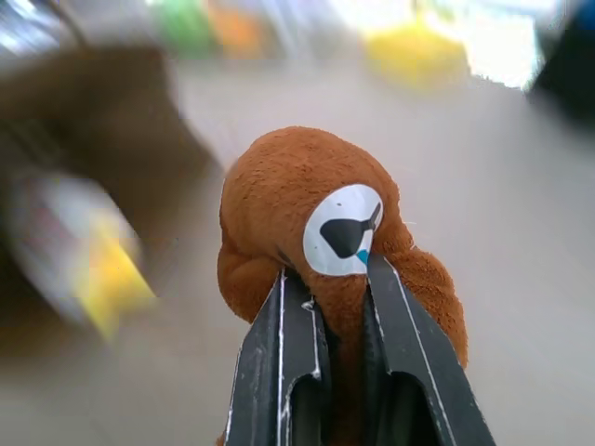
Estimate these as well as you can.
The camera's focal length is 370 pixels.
**I want to know how far the spot at pixel (288, 322) is from the camera. Measure in millimetres.**
65 millimetres

**I want to know how far the spot at pixel (308, 132) is from the camera. Measure in millimetres.**
92 millimetres

**I want to know how far the plush animal at (321, 224) is from the camera. Measure in millimetres.**
72 millimetres

**I want to know how far the spot at pixel (304, 229) is from the camera. Measure in millimetres.**
73 millimetres

**I want to know how far the spot at pixel (374, 420) is from the camera. Measure in millimetres.**
64 millimetres

